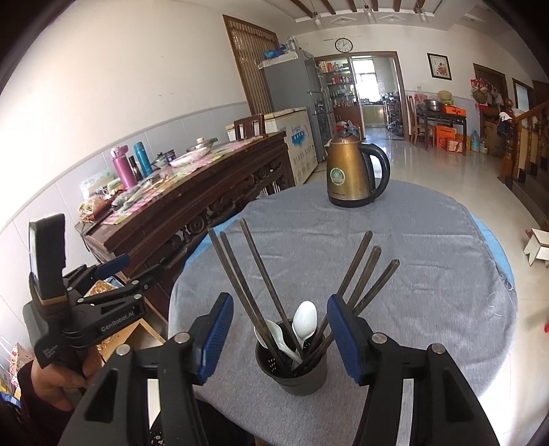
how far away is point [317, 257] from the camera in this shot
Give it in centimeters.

47.4 cm

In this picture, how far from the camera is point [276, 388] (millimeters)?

261 mm

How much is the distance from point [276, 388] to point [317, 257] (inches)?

11.6 in

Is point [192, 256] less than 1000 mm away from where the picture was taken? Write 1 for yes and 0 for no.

1

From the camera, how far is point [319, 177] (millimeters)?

2515 mm

